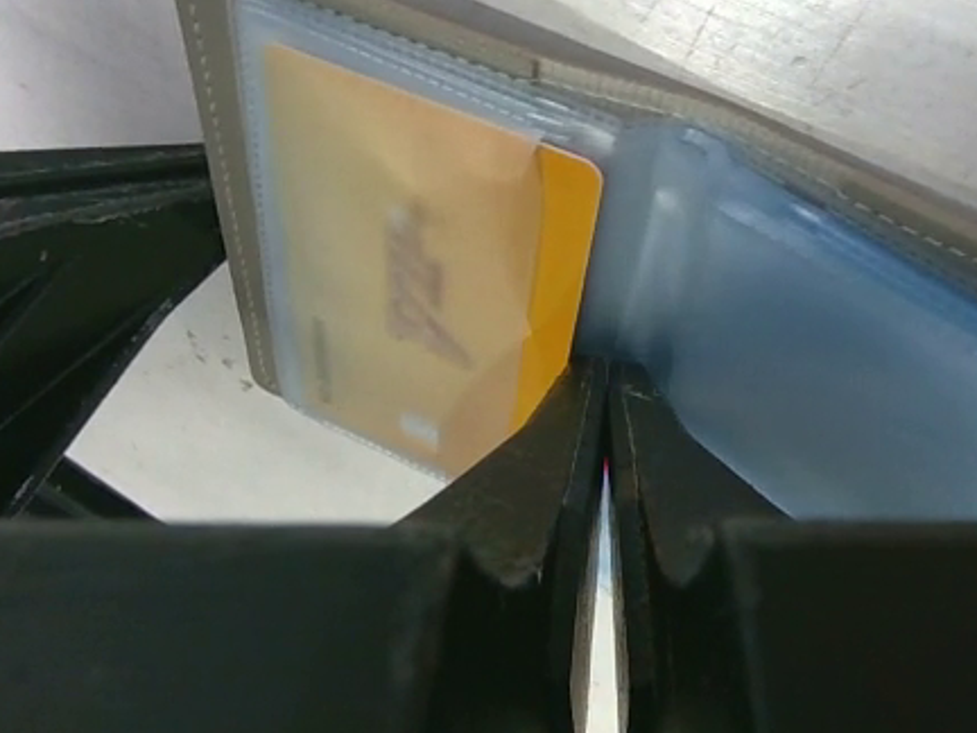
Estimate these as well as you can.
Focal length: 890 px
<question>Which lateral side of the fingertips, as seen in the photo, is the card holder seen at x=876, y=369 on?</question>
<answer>Right.</answer>
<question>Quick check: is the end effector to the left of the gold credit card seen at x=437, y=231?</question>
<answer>Nope.</answer>
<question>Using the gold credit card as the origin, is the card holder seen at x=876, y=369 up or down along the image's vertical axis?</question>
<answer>Down.</answer>
